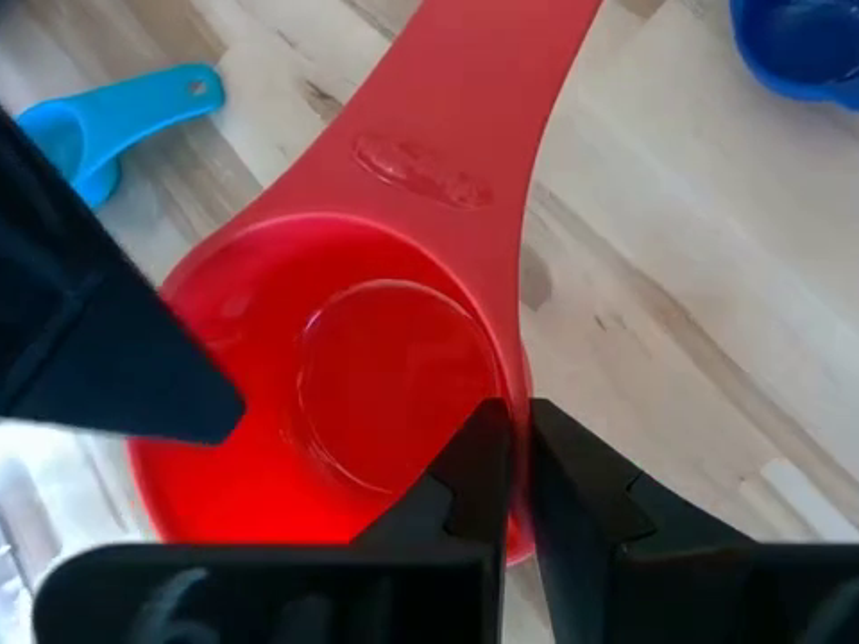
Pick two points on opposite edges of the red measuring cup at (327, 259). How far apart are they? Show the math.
Physical size ≈ 6.0 cm
Endpoints: (207, 239), (515, 292)
Size in the image = √((515 − 207)² + (292 − 239)²) = 313 px
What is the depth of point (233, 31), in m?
0.30
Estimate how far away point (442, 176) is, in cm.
10.7
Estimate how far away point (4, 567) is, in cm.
33.5
